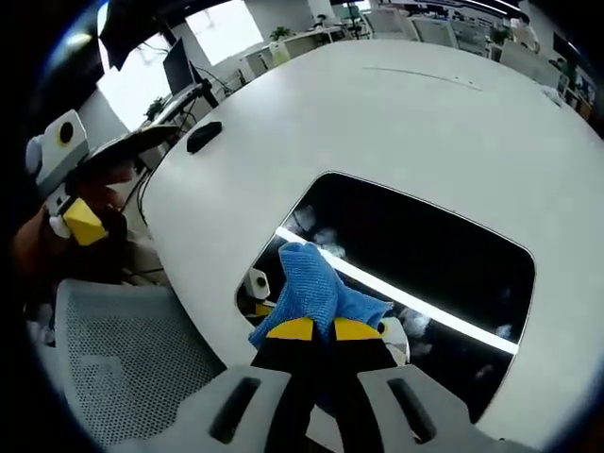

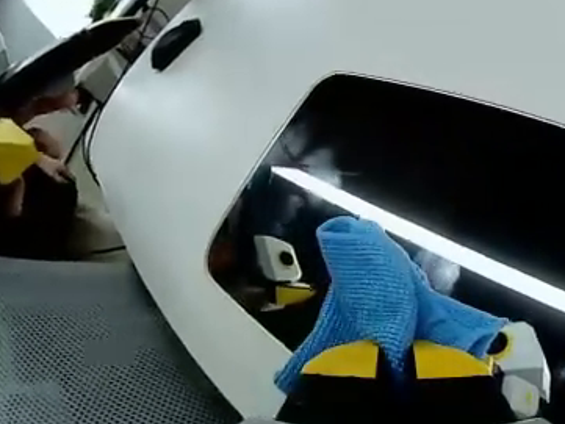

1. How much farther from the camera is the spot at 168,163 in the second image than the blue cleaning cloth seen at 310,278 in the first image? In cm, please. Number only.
20.8
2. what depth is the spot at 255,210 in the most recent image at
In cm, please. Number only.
20.6
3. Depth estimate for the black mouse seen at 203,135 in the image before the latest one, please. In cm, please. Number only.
37.2
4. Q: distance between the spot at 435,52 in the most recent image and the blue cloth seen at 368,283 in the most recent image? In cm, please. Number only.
17.1
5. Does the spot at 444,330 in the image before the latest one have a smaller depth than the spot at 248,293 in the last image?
Yes.
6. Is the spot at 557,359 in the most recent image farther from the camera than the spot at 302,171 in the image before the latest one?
No.
